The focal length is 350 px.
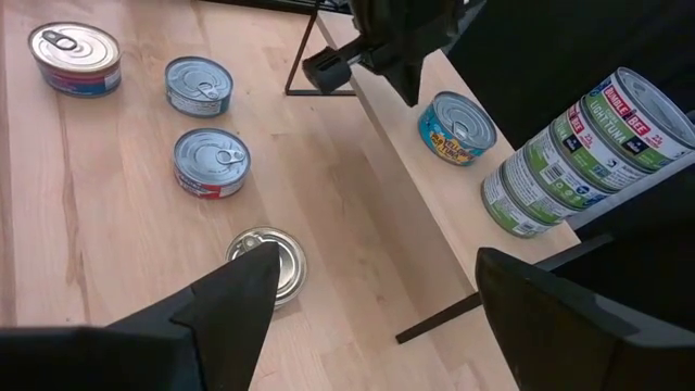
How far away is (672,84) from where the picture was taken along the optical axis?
93.8 centimetres

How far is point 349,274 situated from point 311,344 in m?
0.098

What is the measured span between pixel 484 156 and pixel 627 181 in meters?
0.163

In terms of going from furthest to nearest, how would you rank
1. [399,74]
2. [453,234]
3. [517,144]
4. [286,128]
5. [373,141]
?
[517,144] > [373,141] > [286,128] > [399,74] > [453,234]

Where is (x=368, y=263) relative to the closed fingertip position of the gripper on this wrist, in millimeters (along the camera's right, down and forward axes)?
(14, 66, 348)

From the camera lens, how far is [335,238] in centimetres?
45.8

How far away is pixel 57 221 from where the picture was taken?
13.36 inches

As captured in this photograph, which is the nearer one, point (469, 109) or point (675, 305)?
point (469, 109)

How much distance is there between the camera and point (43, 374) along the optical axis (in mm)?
35

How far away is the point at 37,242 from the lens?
0.324 meters

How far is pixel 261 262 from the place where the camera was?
0.088 metres

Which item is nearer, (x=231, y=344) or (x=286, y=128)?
(x=231, y=344)

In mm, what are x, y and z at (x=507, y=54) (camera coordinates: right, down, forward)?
(572, -520, 1260)

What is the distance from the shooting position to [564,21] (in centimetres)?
109.8

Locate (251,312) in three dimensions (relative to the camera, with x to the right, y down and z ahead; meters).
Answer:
(-0.023, 0.027, 0.082)

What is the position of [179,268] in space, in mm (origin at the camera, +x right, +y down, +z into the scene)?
(-176, 73, 362)

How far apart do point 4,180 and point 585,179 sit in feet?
1.761

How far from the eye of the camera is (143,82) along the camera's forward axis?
0.470 m

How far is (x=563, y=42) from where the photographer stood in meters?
1.119

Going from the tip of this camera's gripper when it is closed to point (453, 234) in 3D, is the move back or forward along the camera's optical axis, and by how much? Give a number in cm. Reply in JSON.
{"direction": "forward", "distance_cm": 22.6}

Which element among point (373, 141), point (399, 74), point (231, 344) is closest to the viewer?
point (231, 344)

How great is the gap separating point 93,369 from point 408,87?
1.253 ft

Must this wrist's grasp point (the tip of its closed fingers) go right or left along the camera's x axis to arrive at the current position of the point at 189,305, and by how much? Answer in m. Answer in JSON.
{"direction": "left", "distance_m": 0.040}

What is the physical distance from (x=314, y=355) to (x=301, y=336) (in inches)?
0.95

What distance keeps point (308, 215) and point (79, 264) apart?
0.802 ft

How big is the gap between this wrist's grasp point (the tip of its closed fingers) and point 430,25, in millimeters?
251

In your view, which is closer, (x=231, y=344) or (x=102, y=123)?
(x=231, y=344)
